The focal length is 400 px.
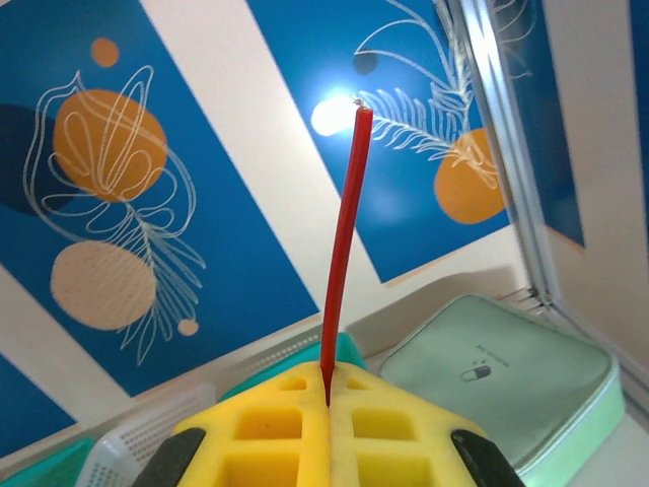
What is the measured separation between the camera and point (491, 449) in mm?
59

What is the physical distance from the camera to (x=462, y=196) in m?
0.672

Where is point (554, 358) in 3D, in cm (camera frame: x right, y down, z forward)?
(29.2, 14.5, 49.7)

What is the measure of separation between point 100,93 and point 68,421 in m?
0.641

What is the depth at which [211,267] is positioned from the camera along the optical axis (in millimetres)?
680

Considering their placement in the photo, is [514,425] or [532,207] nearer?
[514,425]

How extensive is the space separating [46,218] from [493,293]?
0.786m

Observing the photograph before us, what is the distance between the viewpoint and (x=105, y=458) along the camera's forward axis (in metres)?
0.727

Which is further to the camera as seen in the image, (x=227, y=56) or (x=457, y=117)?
(x=457, y=117)

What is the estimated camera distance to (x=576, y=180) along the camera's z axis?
1.716ft

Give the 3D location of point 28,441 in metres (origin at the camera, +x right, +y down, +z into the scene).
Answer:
(-0.593, 0.400, 0.798)

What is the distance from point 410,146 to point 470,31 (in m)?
0.174

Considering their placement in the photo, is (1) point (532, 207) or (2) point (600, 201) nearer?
(2) point (600, 201)

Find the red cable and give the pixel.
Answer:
[343, 244]

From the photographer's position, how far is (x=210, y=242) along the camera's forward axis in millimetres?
661

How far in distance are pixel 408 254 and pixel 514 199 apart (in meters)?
0.198

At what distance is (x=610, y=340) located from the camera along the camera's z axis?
619 millimetres

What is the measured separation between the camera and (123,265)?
661 mm
